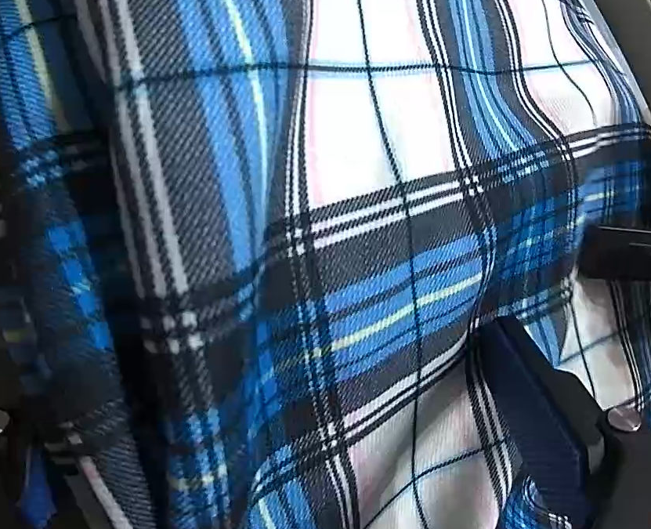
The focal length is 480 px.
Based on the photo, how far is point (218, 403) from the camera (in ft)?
0.243

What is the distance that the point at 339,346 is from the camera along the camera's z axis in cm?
10.4

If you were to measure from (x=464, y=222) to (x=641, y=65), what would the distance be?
0.401 m

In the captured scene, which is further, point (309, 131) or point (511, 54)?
point (511, 54)

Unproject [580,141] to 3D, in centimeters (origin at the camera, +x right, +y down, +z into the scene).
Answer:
(9.3, -4.1, 15.3)

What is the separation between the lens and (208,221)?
0.231 ft

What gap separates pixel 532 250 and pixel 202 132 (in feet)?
0.367

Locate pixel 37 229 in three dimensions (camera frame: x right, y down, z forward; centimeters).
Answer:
(-4.4, -0.4, 6.4)

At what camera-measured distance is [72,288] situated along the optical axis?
0.220ft

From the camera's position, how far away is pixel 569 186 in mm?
149

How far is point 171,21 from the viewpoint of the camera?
64mm

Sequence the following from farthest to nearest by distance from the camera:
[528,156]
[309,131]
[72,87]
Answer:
[528,156]
[309,131]
[72,87]

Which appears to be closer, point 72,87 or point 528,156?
point 72,87

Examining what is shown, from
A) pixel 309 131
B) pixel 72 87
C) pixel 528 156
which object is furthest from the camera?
pixel 528 156

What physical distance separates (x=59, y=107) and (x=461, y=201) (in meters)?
0.096

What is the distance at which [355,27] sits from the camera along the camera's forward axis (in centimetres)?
10.4

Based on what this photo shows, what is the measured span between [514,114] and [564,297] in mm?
67

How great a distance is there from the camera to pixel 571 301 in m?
0.159

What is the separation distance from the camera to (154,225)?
0.066m

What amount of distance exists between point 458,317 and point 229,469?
72 mm

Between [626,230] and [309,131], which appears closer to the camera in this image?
[309,131]

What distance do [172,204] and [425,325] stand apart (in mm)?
73

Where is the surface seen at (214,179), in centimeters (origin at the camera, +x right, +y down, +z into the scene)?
(-1.7, -1.3, 7.1)
